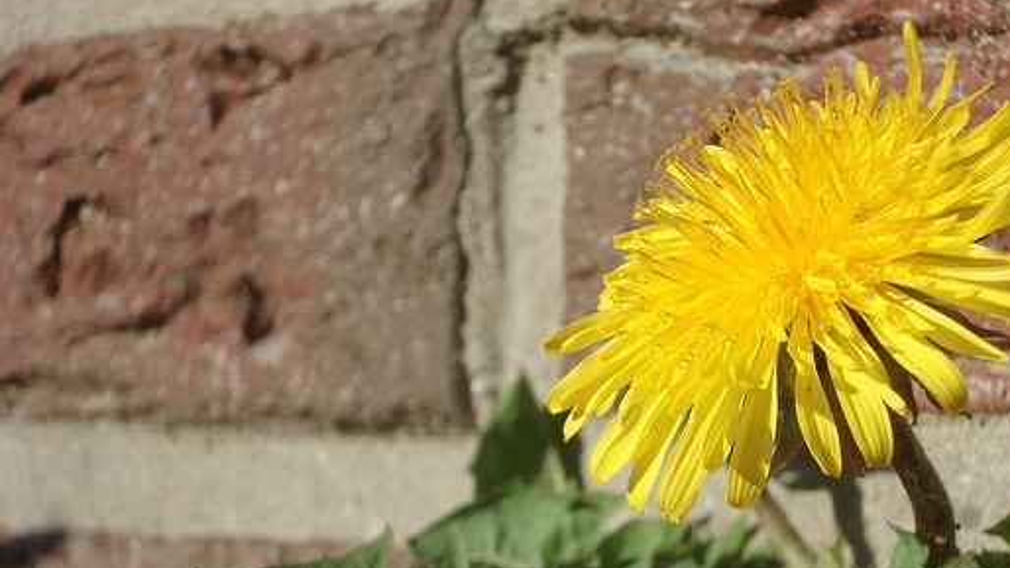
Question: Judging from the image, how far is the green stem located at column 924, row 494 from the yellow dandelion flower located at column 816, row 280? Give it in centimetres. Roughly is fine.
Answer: 2

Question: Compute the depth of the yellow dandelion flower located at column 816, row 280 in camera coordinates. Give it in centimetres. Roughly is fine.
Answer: 16

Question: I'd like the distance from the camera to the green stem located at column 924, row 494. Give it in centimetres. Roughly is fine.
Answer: 17

